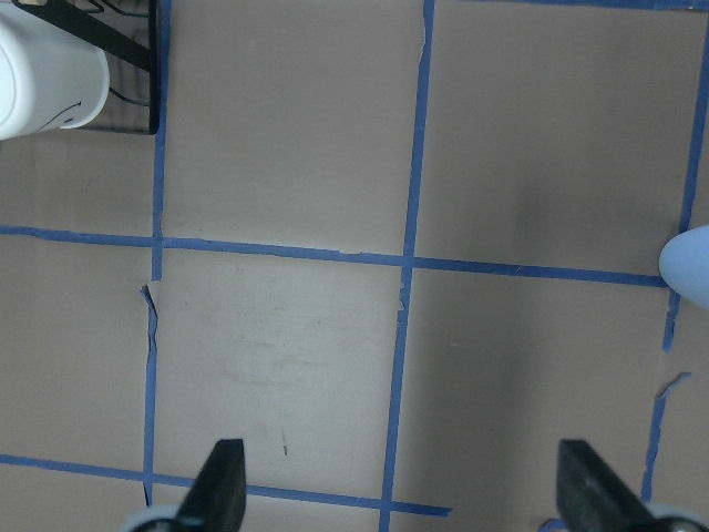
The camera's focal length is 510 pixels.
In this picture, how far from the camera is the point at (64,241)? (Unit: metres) 0.499 metres
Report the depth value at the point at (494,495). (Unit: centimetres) 49.2 centimetres
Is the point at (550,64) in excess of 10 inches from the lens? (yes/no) Yes
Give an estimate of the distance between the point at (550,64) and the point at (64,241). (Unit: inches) 19.0 inches
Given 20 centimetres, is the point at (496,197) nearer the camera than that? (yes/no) No
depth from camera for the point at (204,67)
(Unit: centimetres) 47.2 centimetres
